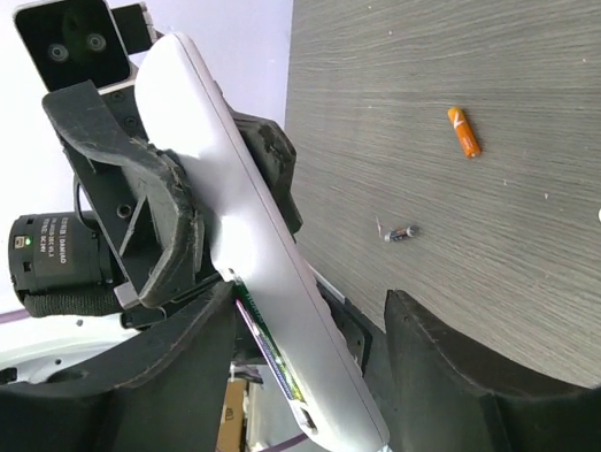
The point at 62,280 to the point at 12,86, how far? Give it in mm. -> 515 mm
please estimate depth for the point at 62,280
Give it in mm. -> 254 mm
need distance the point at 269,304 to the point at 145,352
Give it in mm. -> 49 mm
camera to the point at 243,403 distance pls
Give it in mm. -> 966 mm
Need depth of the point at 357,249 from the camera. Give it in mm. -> 494 mm
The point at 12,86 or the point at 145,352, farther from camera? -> the point at 12,86
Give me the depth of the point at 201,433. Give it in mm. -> 106 mm
